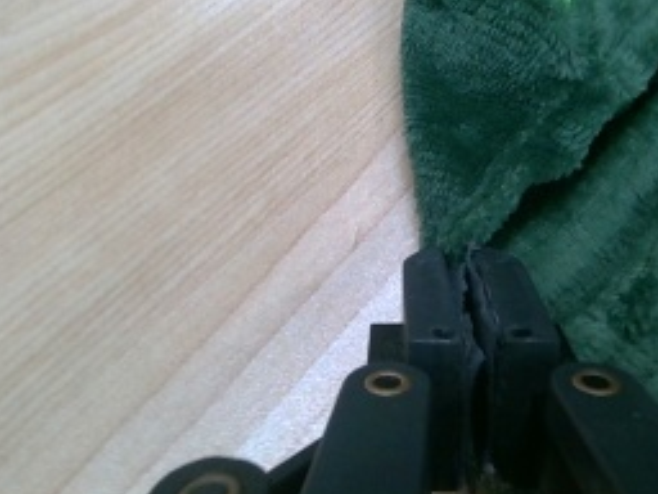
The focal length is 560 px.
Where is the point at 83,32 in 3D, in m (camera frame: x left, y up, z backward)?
(0.065, 0.058, -0.160)

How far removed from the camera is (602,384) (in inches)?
2.65

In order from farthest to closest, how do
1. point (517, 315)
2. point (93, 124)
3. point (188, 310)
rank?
point (93, 124)
point (188, 310)
point (517, 315)

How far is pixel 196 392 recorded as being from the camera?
4.78 inches

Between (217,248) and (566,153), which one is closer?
(566,153)

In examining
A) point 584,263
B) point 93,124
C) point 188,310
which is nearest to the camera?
point 584,263

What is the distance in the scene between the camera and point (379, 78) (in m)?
0.14

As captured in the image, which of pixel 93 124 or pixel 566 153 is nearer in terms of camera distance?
pixel 566 153

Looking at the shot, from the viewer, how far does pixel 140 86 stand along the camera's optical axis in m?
0.15

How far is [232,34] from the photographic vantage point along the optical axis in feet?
0.51

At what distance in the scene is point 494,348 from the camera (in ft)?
0.25

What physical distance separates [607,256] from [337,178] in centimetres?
6.4

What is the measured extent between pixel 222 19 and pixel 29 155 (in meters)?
0.06

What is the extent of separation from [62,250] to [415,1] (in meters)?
0.10

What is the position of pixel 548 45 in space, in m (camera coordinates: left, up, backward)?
(-0.042, 0.038, -0.102)

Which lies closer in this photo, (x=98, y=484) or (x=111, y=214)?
(x=98, y=484)

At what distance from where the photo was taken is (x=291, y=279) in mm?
128

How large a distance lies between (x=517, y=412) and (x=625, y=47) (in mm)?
77

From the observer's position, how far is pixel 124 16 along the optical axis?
0.16 metres

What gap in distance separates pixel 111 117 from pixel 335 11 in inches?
2.54

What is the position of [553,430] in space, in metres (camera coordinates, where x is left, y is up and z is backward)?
(-0.028, -0.023, -0.065)

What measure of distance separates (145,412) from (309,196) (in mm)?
59

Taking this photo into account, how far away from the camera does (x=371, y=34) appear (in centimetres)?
15.0
